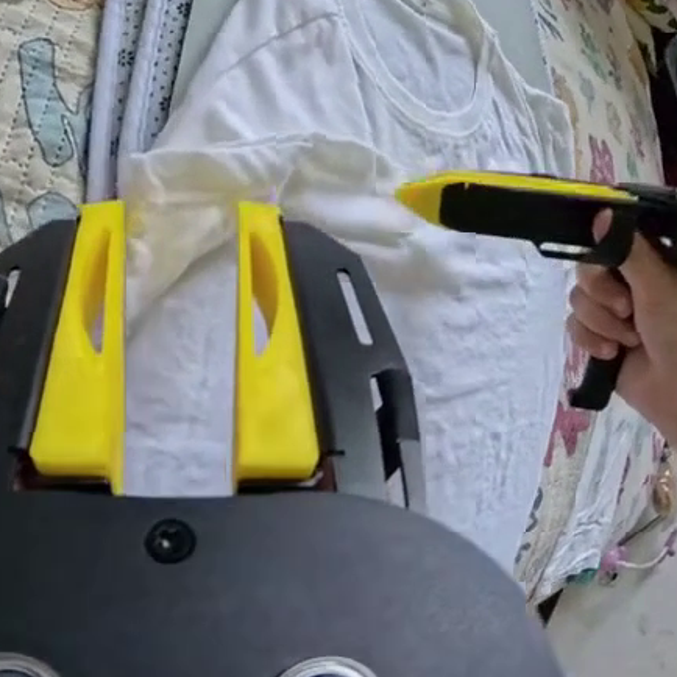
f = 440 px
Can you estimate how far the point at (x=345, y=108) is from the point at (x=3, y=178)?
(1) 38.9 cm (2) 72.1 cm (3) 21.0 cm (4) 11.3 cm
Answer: (3)
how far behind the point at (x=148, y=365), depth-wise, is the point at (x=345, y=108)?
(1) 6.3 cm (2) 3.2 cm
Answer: (1)
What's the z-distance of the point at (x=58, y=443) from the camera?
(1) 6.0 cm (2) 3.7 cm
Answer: (1)
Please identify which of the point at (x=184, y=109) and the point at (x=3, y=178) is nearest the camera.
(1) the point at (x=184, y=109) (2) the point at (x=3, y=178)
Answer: (2)
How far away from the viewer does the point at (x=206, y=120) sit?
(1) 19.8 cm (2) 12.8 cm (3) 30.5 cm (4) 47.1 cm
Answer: (1)
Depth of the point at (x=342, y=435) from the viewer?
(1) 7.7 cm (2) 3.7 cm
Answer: (1)
